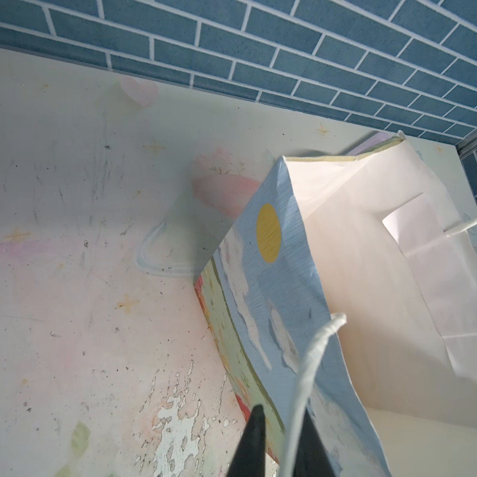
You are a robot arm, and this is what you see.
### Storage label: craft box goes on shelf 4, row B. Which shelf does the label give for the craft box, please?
The label says the craft box goes on shelf 4.

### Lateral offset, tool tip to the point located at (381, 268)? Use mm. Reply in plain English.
Something like 91mm right.

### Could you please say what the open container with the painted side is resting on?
A pale, stained surface.

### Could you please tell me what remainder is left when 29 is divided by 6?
A remainder of 5.

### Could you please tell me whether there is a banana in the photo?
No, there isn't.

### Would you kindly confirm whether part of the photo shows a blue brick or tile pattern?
Yes, it does.

